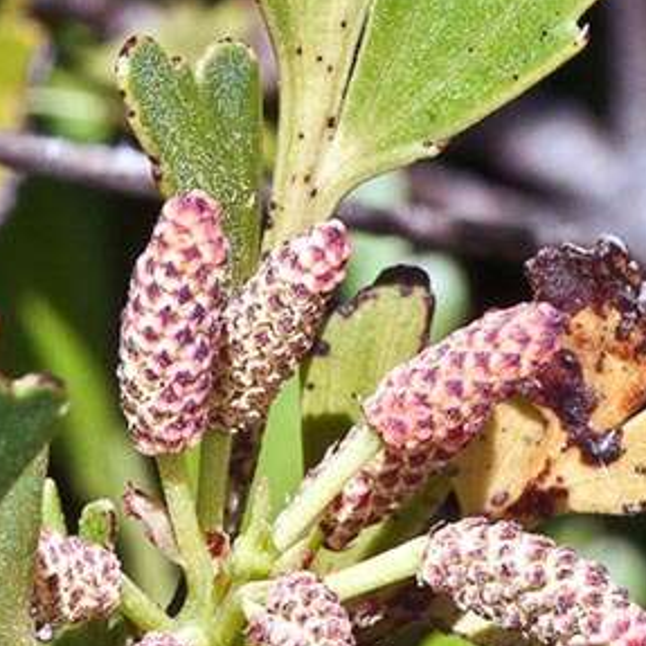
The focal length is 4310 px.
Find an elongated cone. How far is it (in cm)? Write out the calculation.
Pixel: (174, 327)
Endpoints: (156, 458), (192, 190)
Size in pixels = √((192 - 156)² + (458 - 190)²) = 270 px
Actual size ≈ 1.2 cm
Distance from the camera = focal length · actual size / size in pixels = 4310 · 1.2 / 270 = 19.2 cm
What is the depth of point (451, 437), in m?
0.191
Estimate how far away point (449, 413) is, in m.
0.190
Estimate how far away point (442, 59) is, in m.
0.197
